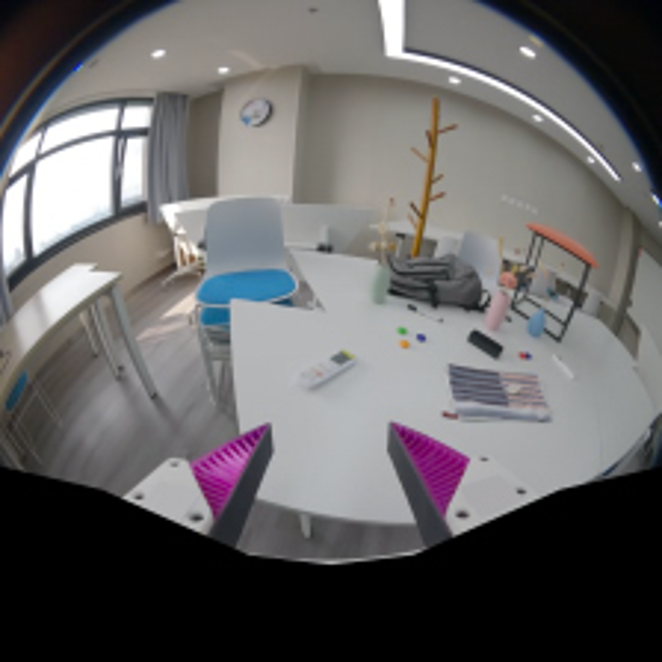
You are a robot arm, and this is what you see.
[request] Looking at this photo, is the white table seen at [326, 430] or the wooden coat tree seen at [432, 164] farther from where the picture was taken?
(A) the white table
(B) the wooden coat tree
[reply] B
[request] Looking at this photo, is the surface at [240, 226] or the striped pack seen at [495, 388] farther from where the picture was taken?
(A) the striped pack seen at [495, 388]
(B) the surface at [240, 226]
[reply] B
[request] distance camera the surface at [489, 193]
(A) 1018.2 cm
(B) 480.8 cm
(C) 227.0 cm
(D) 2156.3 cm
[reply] C
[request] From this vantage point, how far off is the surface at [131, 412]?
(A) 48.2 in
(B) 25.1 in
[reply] A
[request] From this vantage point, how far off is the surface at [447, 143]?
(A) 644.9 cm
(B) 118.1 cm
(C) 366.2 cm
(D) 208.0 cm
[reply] D
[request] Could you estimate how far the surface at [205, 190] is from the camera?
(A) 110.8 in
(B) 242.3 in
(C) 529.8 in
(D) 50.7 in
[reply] A
